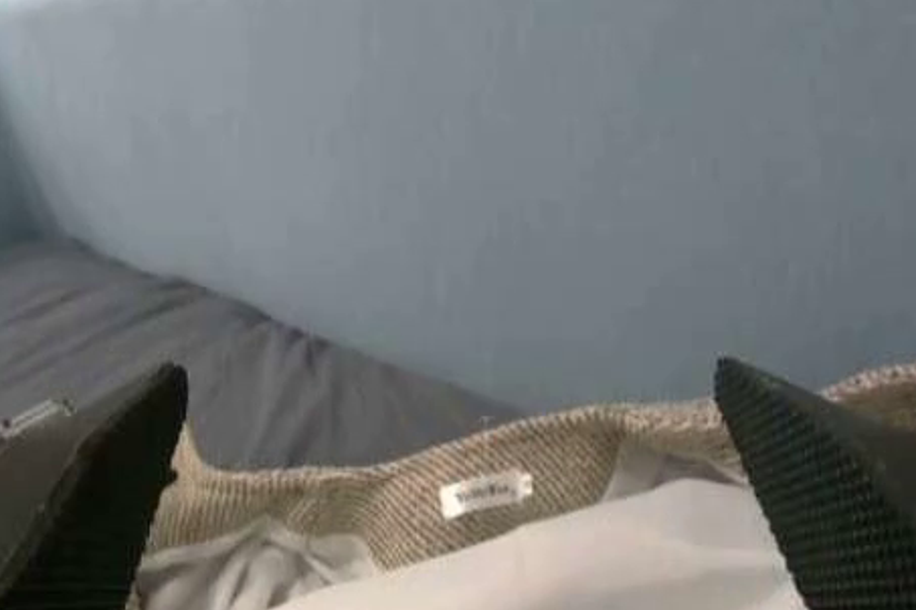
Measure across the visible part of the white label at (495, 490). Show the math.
Physical size ≈ 5.8 cm
Edges: (441, 503), (530, 482)
Apparent size = √((530 - 441)² + (503 - 482)²) = 91 px
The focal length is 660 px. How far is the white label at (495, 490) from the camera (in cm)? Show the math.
Distance = focal length · physical size / apparent size = 660 · 5.8 / 91 = 42.1 cm
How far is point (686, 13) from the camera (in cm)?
44.9
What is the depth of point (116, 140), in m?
1.035
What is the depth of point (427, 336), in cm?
73.2
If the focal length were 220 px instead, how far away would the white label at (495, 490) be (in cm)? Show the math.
Distance = focal length · physical size / apparent size = 220 · 5.8 / 91 = 14.0 cm
